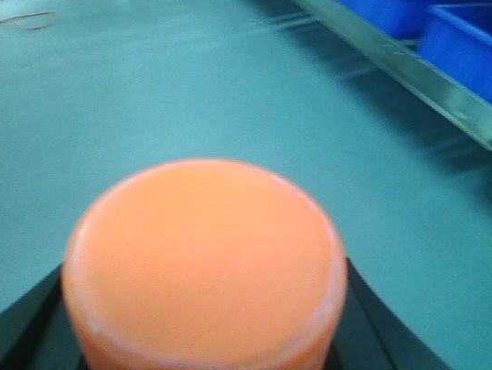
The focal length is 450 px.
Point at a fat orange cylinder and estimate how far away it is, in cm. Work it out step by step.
Position in the image: (205, 263)
Opposite edges: (62, 279), (347, 279)
Apparent size = 347 − 62 = 285 px
Physical size ≈ 4.9 cm
Depth = focal length × physical size ÷ apparent size = 450 × 4.9 ÷ 285 = 7.7 cm
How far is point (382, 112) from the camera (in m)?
1.801
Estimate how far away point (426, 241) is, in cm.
133.5
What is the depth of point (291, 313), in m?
0.071
